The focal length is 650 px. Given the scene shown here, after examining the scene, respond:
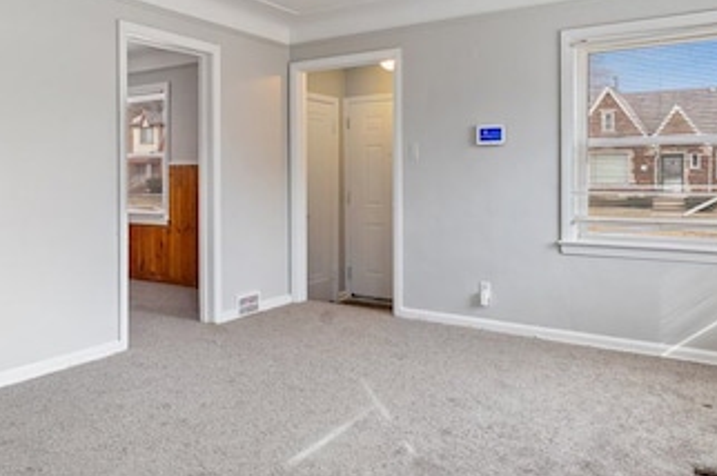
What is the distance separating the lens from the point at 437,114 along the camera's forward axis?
16.5 ft

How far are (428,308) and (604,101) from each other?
1965 millimetres

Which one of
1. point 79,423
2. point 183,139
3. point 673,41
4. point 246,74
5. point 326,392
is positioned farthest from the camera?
point 183,139

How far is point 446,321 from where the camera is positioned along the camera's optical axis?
5.17 meters

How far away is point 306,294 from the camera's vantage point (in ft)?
19.6

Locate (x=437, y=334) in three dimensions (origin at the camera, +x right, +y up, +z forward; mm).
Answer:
(536, -669, 4823)

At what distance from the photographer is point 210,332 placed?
15.5ft

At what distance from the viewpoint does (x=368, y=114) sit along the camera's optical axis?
648 cm

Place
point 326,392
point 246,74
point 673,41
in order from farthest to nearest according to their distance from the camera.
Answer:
point 246,74 > point 673,41 > point 326,392

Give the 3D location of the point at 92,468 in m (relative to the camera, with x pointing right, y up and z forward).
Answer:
(-1.06, -0.91, 2.57)

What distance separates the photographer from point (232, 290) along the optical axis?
16.9ft

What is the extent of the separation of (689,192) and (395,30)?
237 centimetres

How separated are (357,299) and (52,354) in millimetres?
3419

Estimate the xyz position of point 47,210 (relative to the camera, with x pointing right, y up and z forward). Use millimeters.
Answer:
(-1821, 163, 3634)

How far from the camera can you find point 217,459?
2.71 metres

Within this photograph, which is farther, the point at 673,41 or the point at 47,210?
the point at 673,41

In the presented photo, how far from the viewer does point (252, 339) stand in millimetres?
4580

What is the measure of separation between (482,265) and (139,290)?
3413 millimetres

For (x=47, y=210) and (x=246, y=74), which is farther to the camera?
(x=246, y=74)

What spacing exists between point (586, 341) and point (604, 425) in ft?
4.97

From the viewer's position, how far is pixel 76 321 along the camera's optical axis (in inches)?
153

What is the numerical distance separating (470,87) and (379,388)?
2387mm

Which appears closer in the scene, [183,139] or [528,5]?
[528,5]
